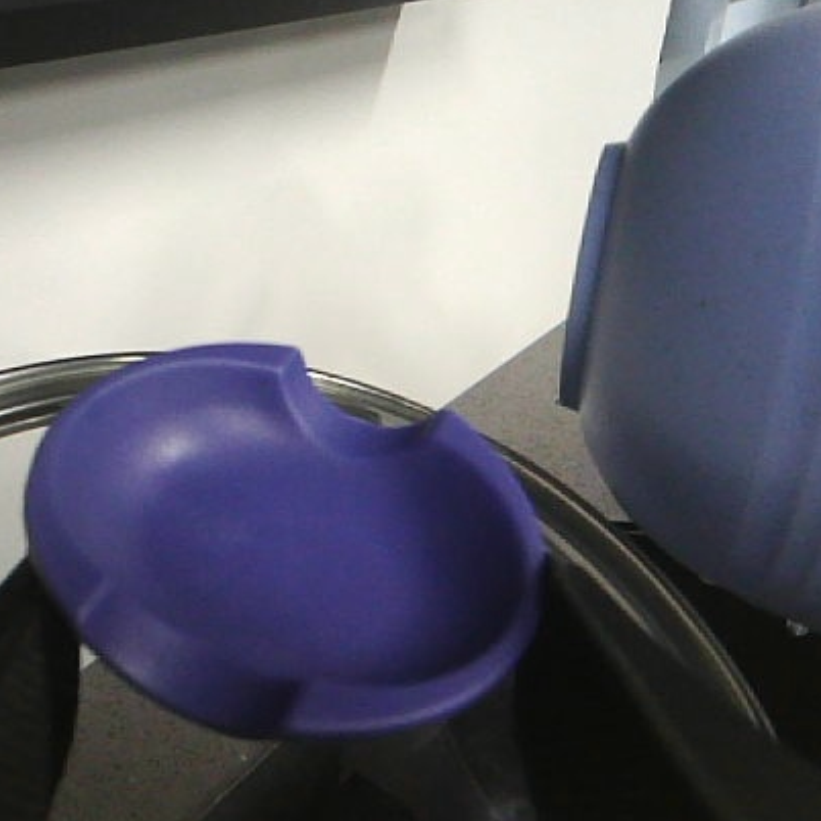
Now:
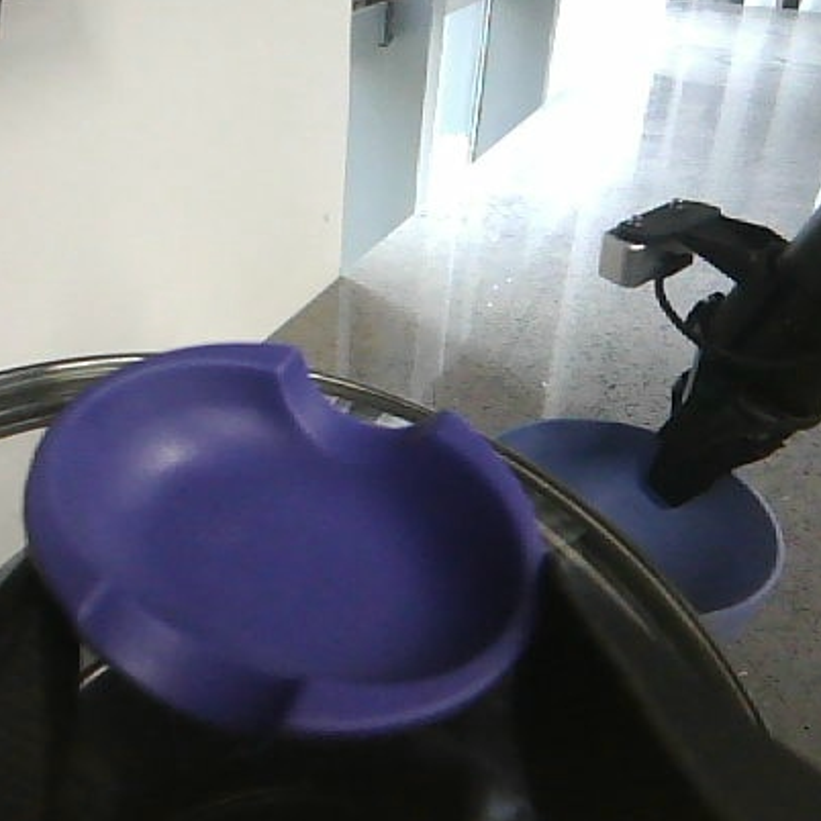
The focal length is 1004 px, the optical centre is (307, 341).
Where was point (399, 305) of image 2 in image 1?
hidden
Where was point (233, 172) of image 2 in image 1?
[547, 173]
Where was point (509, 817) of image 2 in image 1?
moved
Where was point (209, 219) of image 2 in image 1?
[520, 214]
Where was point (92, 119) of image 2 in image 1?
[449, 113]
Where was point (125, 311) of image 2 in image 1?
[444, 289]
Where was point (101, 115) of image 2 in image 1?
[456, 110]
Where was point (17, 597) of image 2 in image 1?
on the gripper
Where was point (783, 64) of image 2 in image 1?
out of view
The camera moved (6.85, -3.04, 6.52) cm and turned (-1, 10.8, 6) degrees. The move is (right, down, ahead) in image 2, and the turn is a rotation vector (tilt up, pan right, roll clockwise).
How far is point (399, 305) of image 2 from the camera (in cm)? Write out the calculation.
Match in image 1: hidden, so can't triangulate
Depth by eye ≈ 83.5 cm
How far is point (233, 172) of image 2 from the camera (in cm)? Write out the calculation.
Match in image 1: (547, 173)
Lens distortion: small
Corrected for the turn = (547, 173) rotated by (1, -10.8, -6) degrees = (335, 145)
Disparity in x = 335 − 233 = 102 px
Pixels from centre = 335 − 307 = 28 px
Depth = (focal length × move right − pixels from centre × move ahead) / disparity = (1004 × 6.85 − 28 × 6.52) / 102 = (6877.4 − 182.56) / 102 = 6694.84 / 102 = 65.6 cm
